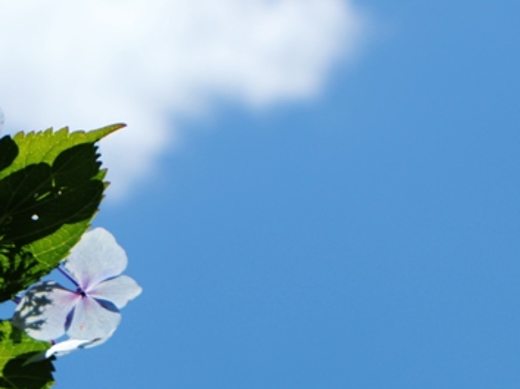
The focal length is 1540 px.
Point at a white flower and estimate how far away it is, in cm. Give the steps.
Pixel: (83, 299)
Endpoints: (39, 339), (124, 251)
Apparent span = √((124 - 39)² + (339 - 251)²) = 122 px
True span ≈ 4.8 cm
Depth = focal length × true span / apparent span = 1540 × 4.8 / 122 = 60.6 cm
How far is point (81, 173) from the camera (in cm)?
52.2
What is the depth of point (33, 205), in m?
0.522
